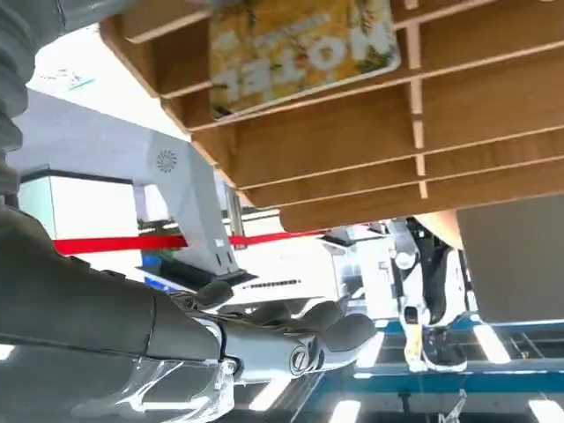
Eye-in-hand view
[request] Need depth of the surface at [385, 173] from the camera. Reply in plain English.
[reply] Somewhere near 211 mm.
[request] How far is the surface at [242, 163] from the surface at [470, 124]? Reply in plain English.
[reply] Around 116 mm.
[request] Could you estimate how far the surface at [242, 163] is from the camera? Reply in plain English.
[reply] 212 mm, roughly.
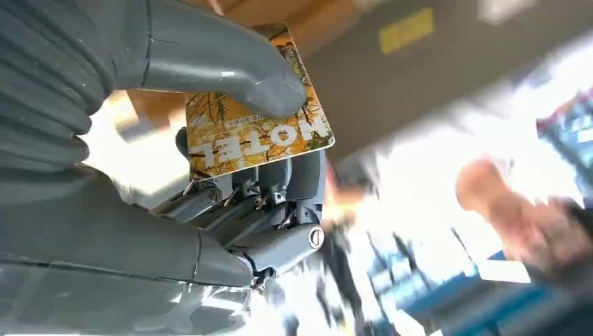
[request] Need depth of the surface at [287, 148] from the camera. Reply in plain English.
[reply] Somewhere near 123 mm.
